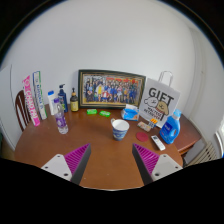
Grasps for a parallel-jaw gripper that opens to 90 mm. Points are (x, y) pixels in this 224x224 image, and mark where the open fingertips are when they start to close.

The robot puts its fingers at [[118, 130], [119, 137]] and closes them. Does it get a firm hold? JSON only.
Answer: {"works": true}

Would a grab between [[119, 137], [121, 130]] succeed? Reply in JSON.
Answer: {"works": true}

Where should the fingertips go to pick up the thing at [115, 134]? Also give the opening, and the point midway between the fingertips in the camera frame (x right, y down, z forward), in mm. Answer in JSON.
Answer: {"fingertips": [[111, 131], [127, 133]], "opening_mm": 90, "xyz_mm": [37, 115, 466]}

